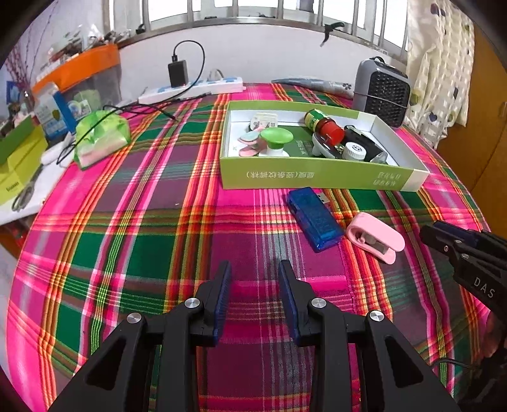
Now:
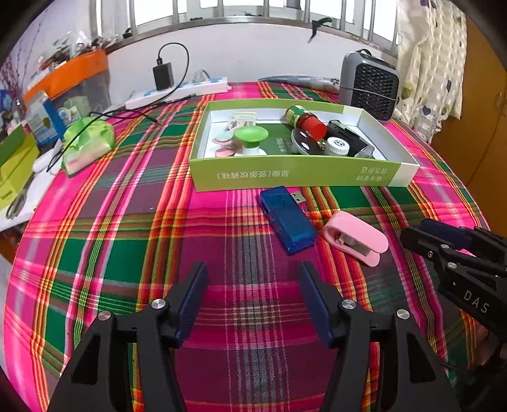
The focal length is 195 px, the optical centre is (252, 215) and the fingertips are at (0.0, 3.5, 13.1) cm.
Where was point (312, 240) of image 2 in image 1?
[338, 239]
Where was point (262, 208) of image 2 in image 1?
[289, 207]
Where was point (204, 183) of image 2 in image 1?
[233, 181]
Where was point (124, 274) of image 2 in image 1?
[149, 270]
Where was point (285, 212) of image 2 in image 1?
[312, 212]
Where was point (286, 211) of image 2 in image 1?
[313, 211]
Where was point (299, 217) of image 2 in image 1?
[326, 217]
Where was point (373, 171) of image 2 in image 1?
[388, 176]
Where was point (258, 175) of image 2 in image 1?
[286, 175]
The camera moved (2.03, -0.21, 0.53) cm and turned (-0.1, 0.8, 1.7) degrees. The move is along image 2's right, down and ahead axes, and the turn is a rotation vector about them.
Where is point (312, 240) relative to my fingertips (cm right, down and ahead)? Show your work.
In image 1: (338, 239)
Lens distortion: too large to triangulate
Depth by eye ~ 12.8 cm
Right of the camera ~ 4.1 cm
Down from the camera ~ 1.7 cm
Offset = (right, down, depth) - fingertips = (4.1, 1.7, 12.8) - (0.0, 3.5, 13.1) = (4.1, -1.8, -0.3) cm
If I closed now, would that point be between the fingertips? no
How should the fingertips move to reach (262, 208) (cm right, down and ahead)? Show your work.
In image 1: (289, 207)
Lens distortion: small
Without the rotation = (289, 207) rotated by (0.1, -0.8, -1.7) degrees = (286, 206)
Disparity in x = 286 - 262 = 24 px
Pixels from centre = 286 - 252 = 34 px
Depth = (focal length * move right - pixels from centre * move ahead) / disparity = (195 * 2.03 - 34 * 0.53) / 24 = (395.85 - 18.02) / 24 = 377.83 / 24 = 15.7 cm
Right of the camera = (x - centre x) * depth / focal length = (262 - 252) * 15.7 / 195 = 0.8 cm
Down from the camera = (y - centre y) * depth / focal length = (208 - 215) * 15.7 / 195 = -0.6 cm
Offset = (right, down, depth) - fingertips = (0.8, -0.6, 15.7) - (0.0, 3.5, 13.1) = (0.8, -4.1, 2.6) cm
If I closed now, would that point be between the fingertips? no
